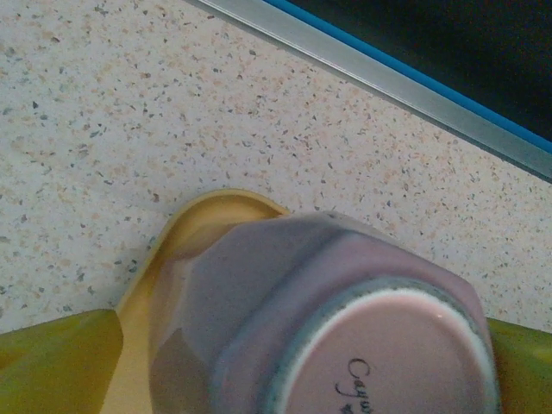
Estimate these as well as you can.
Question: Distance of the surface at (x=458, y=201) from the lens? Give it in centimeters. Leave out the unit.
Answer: 21.8

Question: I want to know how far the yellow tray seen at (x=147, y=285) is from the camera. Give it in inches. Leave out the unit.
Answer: 5.7

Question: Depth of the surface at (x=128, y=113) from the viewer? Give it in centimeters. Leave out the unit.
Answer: 15.9

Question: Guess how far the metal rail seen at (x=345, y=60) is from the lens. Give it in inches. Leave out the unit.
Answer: 8.3

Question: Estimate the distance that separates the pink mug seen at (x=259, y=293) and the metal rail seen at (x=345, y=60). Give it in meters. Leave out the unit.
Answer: 0.190

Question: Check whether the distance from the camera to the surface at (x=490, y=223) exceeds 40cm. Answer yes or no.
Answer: no

